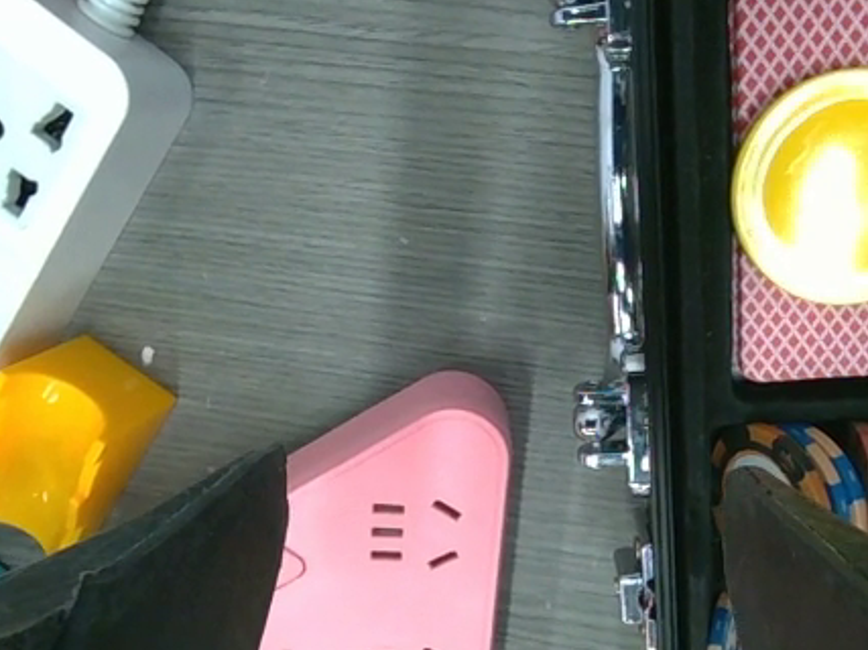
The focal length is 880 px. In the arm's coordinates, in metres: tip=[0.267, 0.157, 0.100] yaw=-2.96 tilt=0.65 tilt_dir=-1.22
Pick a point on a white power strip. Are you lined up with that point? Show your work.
White power strip: pixel (37, 108)
Where the gripper would land if lowered vertically: (551, 362)
Error right in the picture ~ -0.116 m
Error up in the picture ~ 0.064 m
Picture right, in the arm's axes = (cos(yaw), sin(yaw)) = (cos(-2.96), sin(-2.96)) = (-0.984, -0.181)
Picture up, in the arm's axes = (-sin(yaw), cos(yaw)) = (0.181, -0.984)
Move = error right * picture right + error up * picture up = -0.116 * (-0.984, -0.181) + 0.064 * (0.181, -0.984) = (0.126, -0.042) m
Goal = tip + move = (0.267, 0.157) + (0.126, -0.042) = (0.393, 0.115) m
Distance to move = sqrt(0.126**2 + (-0.042)**2) = 0.133 m
Lined up (within 0.02 m)? 0.133 >= 0.02, so no
